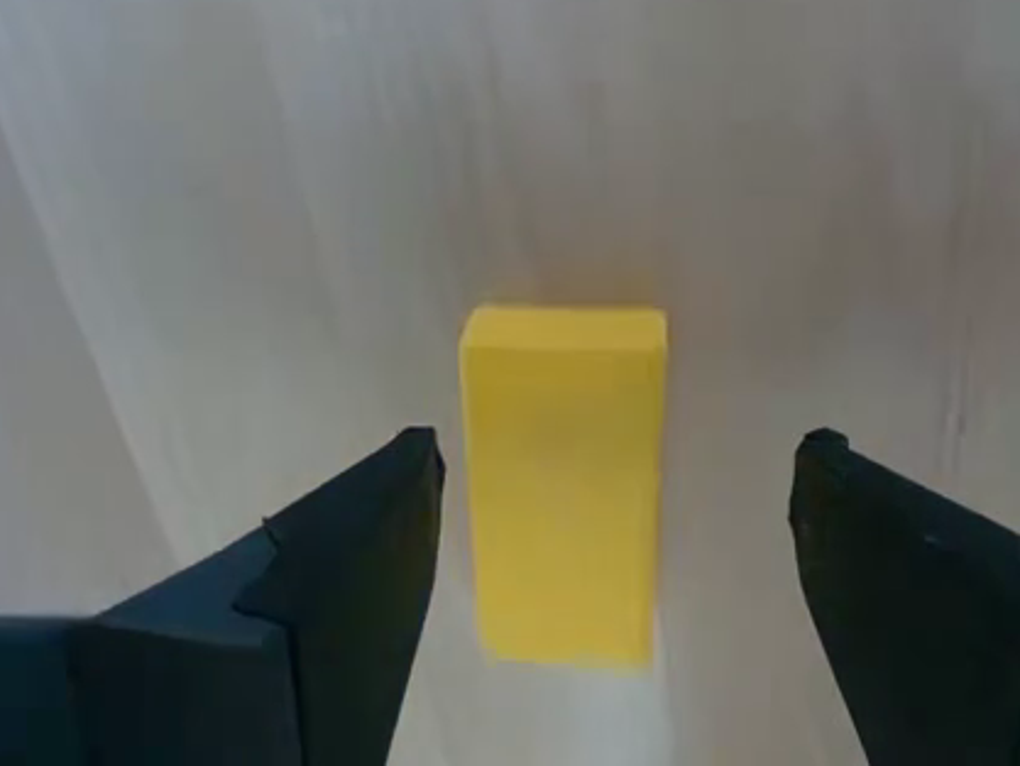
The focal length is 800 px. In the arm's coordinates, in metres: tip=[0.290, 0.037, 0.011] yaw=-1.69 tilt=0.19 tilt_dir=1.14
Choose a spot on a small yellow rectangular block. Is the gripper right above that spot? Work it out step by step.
Small yellow rectangular block: pixel (563, 480)
Where the gripper would land: (617, 464)
Offset right in the image ≈ -0.008 m
Offset up in the image ≈ -0.004 m
Image right, in the arm's axes = (cos(yaw), sin(yaw)) = (cos(-1.69), sin(-1.69)) = (-0.119, -0.993)
Image up, in the arm's axes = (-sin(yaw), cos(yaw)) = (0.993, -0.119)
Move = offset right × image right + offset up × image up = -0.008 × (-0.119, -0.993) + (-0.004) × (0.993, -0.119) = (-0.003, 0.008) m
Target = tip + move = (0.290, 0.037) + (-0.003, 0.008) = (0.287, 0.045) m
Length of the move = √((-0.003)² + 0.008²) = 0.009 m
Lined up (within 0.02 m)? 0.009 < 0.02, so yes
